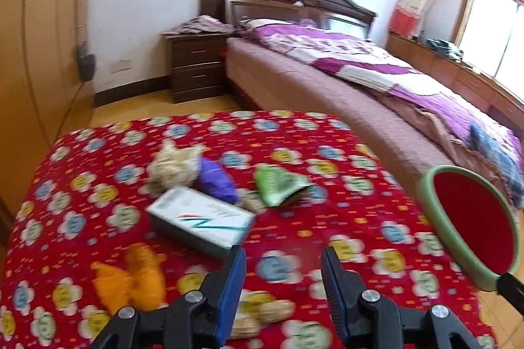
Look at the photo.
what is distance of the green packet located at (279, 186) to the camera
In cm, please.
It's roughly 27.1 centimeters from the lens.
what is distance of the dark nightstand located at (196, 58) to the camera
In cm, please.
It's roughly 136.1 centimeters from the lens.
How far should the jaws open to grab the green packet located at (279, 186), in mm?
Looks like 60 millimeters.
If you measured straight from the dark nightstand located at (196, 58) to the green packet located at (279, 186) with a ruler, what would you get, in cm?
Just about 155.3 centimeters.
